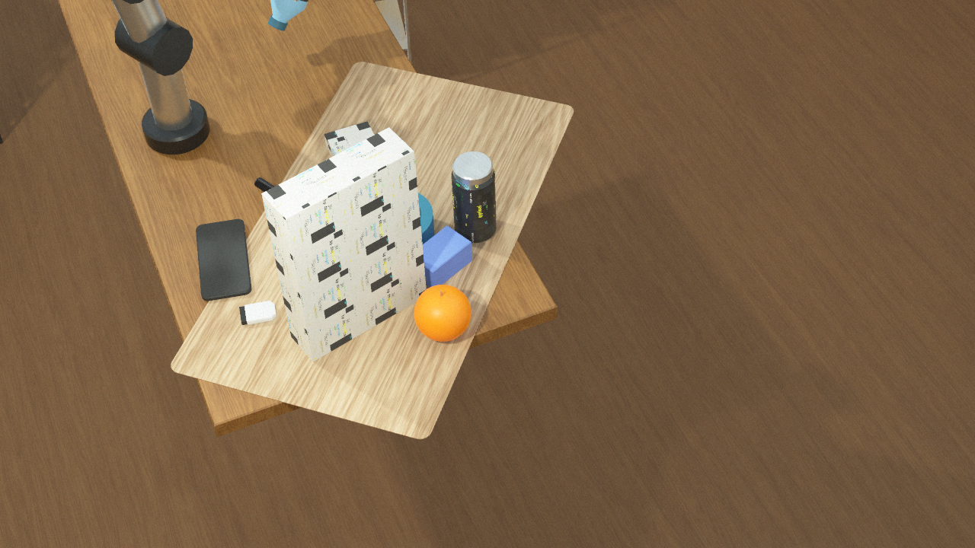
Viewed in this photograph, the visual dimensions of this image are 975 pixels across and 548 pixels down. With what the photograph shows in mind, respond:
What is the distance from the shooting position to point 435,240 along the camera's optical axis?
2.044 meters

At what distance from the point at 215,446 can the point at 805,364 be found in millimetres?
1249

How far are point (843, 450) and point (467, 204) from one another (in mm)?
1222

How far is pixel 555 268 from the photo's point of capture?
3.218 m

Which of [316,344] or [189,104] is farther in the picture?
[189,104]

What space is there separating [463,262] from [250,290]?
309 millimetres

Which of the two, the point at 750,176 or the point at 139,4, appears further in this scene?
the point at 750,176

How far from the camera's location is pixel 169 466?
289.1 cm

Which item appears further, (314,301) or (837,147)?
(837,147)

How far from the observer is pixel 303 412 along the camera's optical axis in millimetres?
2972

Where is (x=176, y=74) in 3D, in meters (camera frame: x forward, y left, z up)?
(2.153, 0.471, 0.303)

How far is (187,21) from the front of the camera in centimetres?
245.2

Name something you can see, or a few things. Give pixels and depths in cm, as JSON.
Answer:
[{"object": "jar", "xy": [474, 196], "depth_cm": 201.4}, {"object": "plug", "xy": [257, 313], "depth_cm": 200.2}]

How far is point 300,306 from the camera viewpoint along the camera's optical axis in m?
1.872

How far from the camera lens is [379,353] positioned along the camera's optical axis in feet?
6.443

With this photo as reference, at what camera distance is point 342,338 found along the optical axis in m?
1.965

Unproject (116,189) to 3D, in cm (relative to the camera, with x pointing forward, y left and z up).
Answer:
(341.7, 89.3, 20.2)

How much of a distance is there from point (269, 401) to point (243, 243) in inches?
11.33
